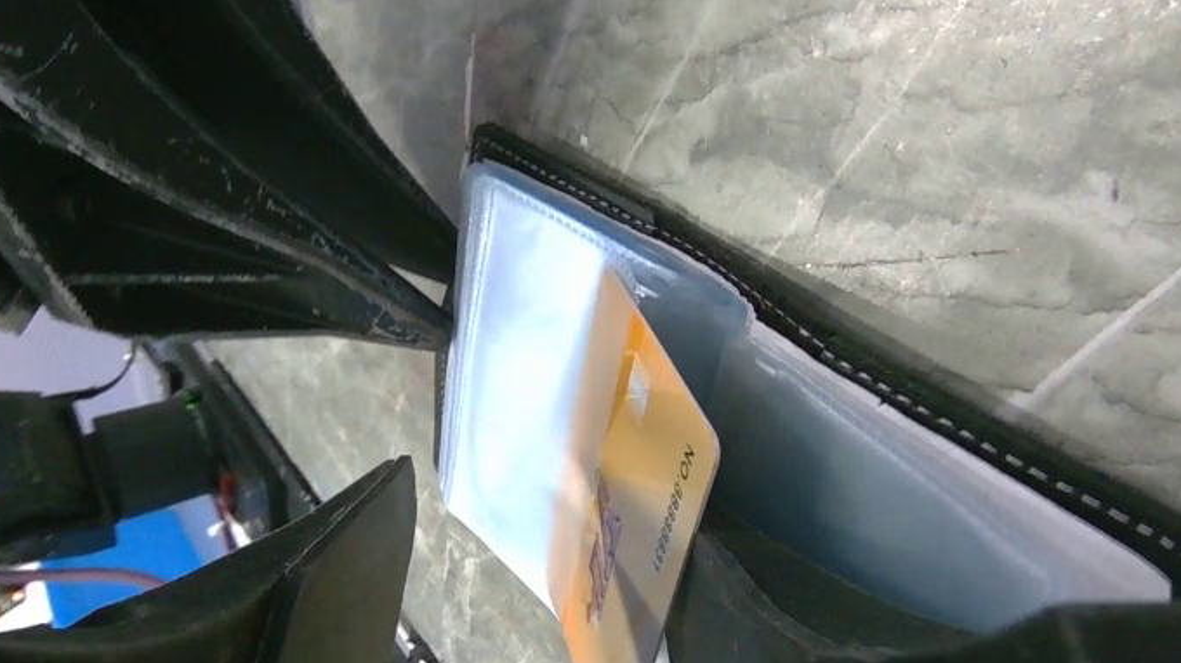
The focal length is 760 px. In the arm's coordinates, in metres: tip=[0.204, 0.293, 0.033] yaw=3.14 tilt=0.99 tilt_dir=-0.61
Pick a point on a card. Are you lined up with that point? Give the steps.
Card: at (645, 493)
Where the gripper would land, going straight down: (575, 462)
Error right in the image ≈ 0.030 m
Error up in the image ≈ 0.009 m, after correcting for the viewing angle (in raw pixels, the point is below the landing spot)
Image right, in the arm's axes = (cos(yaw), sin(yaw)) = (cos(3.14), sin(3.14)) = (-1.000, 0.002)
Image up, in the arm's axes = (-sin(yaw), cos(yaw)) = (-0.002, -1.000)
Move = error right × image right + error up × image up = 0.030 × (-1.000, 0.002) + 0.009 × (-0.002, -1.000) = (-0.030, -0.009) m
Target = tip + move = (0.204, 0.293) + (-0.030, -0.009) = (0.174, 0.284) m
Length of the move = √((-0.030)² + (-0.009)²) = 0.031 m
Lined up (within 0.02 m)? 0.031 ≥ 0.02, so no
